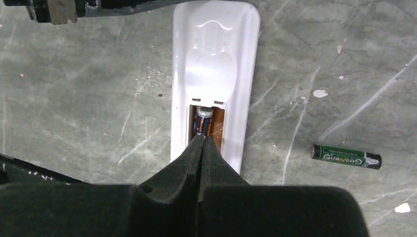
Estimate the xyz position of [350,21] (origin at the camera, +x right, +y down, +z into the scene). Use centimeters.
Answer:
(8.0, -5.5, 14.2)

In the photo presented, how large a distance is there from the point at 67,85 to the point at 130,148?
0.214 feet

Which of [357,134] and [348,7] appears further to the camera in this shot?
[357,134]

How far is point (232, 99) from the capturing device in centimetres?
16.4

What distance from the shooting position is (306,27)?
0.15 meters

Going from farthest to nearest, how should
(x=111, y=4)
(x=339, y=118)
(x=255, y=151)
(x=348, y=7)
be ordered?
(x=255, y=151), (x=339, y=118), (x=348, y=7), (x=111, y=4)

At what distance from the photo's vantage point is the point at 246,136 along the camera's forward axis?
0.18 m

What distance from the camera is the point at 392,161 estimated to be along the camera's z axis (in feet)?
0.56

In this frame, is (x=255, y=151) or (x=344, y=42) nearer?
(x=344, y=42)

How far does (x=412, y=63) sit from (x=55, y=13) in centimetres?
17.7

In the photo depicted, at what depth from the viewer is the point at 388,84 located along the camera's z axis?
0.498 feet

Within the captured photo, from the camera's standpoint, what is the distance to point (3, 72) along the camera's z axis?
0.20 meters

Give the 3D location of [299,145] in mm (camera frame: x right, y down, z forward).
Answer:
(62, 19, 178)

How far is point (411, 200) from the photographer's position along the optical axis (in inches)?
7.05

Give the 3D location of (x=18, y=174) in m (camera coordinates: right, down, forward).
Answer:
(-0.170, 0.050, 0.236)

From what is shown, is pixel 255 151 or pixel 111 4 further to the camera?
pixel 255 151

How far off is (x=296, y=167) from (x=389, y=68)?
0.09 m

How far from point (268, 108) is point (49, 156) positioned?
18.6 centimetres

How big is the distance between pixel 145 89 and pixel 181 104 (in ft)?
0.10

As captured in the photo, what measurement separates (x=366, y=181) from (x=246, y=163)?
0.08m

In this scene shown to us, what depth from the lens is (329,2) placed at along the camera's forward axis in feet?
0.46

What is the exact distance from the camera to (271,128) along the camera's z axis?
0.18 meters

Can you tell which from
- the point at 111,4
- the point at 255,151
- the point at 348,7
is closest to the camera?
the point at 111,4
